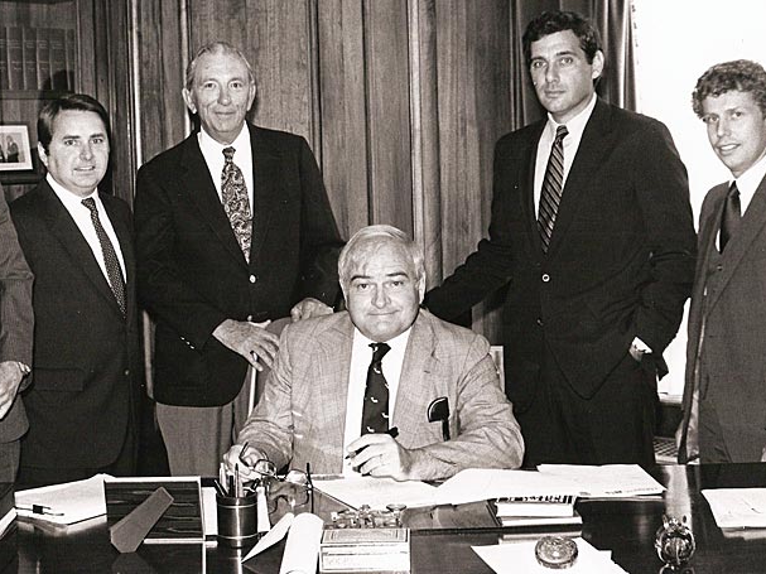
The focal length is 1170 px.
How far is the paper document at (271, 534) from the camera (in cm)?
223.0
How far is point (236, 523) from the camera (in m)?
2.248
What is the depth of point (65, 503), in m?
2.475
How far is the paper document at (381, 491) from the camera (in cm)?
253.7
